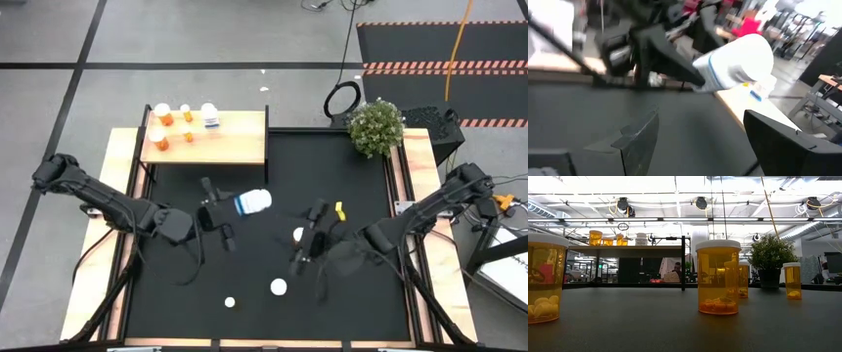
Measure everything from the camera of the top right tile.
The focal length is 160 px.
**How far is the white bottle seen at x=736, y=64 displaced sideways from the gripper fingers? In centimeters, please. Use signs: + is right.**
3.4

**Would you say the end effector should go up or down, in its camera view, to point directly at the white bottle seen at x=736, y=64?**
up

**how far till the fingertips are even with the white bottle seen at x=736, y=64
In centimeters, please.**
4.3

